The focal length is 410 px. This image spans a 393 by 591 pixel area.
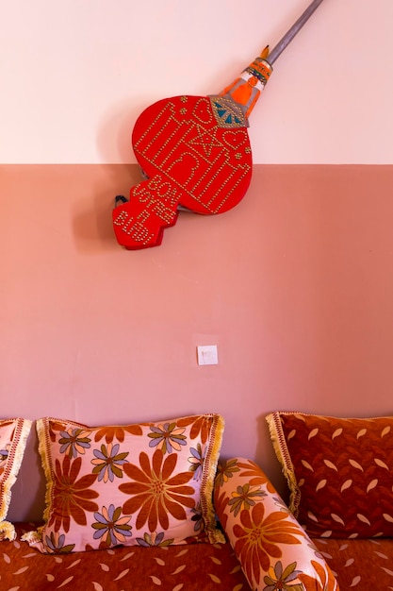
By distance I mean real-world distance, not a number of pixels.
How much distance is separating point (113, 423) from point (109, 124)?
1.27 metres

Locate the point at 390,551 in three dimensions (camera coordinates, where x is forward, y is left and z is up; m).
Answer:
(1.43, -0.67, -0.89)

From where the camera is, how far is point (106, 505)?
150cm

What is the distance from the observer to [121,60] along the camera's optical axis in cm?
175

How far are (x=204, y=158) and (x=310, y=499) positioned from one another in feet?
4.62

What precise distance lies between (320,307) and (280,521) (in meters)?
0.87

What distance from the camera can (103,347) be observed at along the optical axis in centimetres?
175

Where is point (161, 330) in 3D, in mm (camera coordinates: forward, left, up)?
(1757, 149, -151)

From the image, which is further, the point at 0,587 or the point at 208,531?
the point at 208,531

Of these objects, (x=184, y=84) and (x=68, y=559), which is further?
(x=184, y=84)

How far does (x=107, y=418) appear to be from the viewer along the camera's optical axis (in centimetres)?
174

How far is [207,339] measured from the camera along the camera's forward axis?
1.76 m

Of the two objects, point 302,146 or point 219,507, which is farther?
point 302,146

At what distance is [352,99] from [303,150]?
300 millimetres

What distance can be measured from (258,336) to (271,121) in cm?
93

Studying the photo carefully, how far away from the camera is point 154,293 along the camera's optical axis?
5.78ft

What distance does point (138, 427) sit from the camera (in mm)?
1638

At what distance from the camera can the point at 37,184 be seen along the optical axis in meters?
1.76

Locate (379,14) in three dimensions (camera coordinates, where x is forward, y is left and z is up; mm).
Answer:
(1753, -780, 1196)

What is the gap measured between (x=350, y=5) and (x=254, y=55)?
45 centimetres

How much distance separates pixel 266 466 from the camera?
174cm
